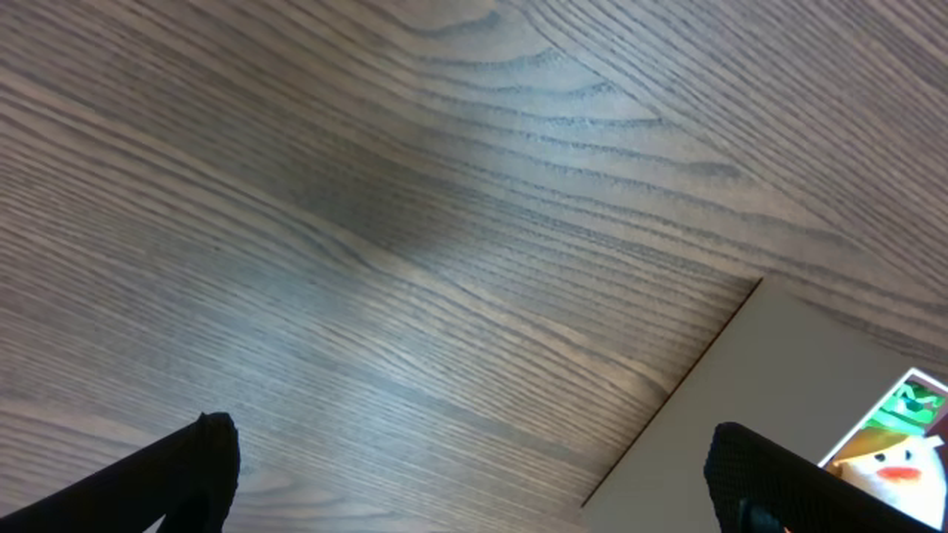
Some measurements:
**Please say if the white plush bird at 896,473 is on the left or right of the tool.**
Going by the photo, right.

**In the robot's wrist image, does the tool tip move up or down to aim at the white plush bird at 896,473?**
In the picture, down.

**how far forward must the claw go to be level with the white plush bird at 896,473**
Roughly 13 centimeters.

